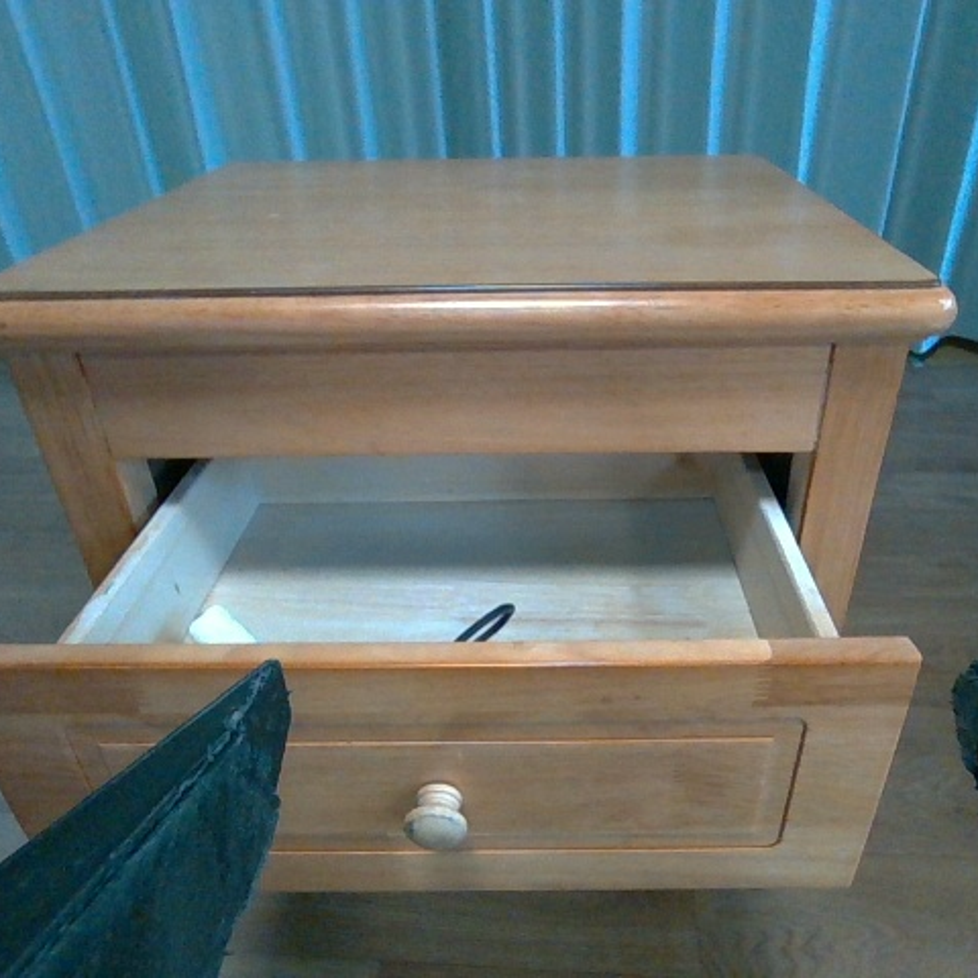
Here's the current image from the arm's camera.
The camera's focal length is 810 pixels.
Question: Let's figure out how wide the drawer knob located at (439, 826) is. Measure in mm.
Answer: 23 mm

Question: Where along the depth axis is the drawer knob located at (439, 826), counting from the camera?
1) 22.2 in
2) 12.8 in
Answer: 2

